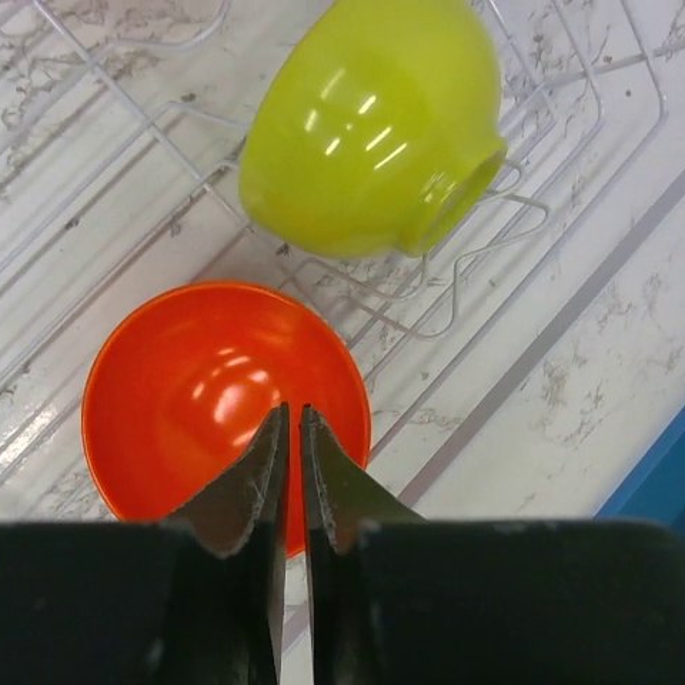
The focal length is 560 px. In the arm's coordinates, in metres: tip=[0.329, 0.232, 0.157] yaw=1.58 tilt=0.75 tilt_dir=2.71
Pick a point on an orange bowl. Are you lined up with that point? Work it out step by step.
Orange bowl: at (187, 377)
Where the gripper would land if lowered vertically: (198, 339)
Error right in the picture ≈ -0.006 m
Error up in the picture ≈ -0.019 m
Picture right, in the arm's axes = (cos(yaw), sin(yaw)) = (cos(1.58), sin(1.58)) = (-0.009, 1.000)
Picture up, in the arm's axes = (-sin(yaw), cos(yaw)) = (-1.000, -0.009)
Move = error right * picture right + error up * picture up = -0.006 * (-0.009, 1.000) + (-0.019) * (-1.000, -0.009) = (0.019, -0.006) m
Target = tip + move = (0.329, 0.232) + (0.019, -0.006) = (0.348, 0.226) m
Length of the move = sqrt(0.019^2 + (-0.006)^2) = 0.01992 m
Lined up (within 0.02 m)? 0.01992 < 0.02, so yes
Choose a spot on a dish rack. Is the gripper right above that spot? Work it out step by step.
Dish rack: at (44, 149)
Where the gripper would land if lowered vertically: (198, 339)
Error right in the picture ≈ -0.060 m
Error up in the picture ≈ 0.085 m
Picture right, in the arm's axes = (cos(yaw), sin(yaw)) = (cos(1.58), sin(1.58)) = (-0.009, 1.000)
Picture up, in the arm's axes = (-sin(yaw), cos(yaw)) = (-1.000, -0.009)
Move = error right * picture right + error up * picture up = -0.060 * (-0.009, 1.000) + 0.085 * (-1.000, -0.009) = (-0.084, -0.061) m
Target = tip + move = (0.329, 0.232) + (-0.084, -0.061) = (0.245, 0.171) m
Length of the move = sqrt((-0.084)^2 + (-0.061)^2) = 0.104 m
Lined up (within 0.02 m)? 0.104 >= 0.02, so no
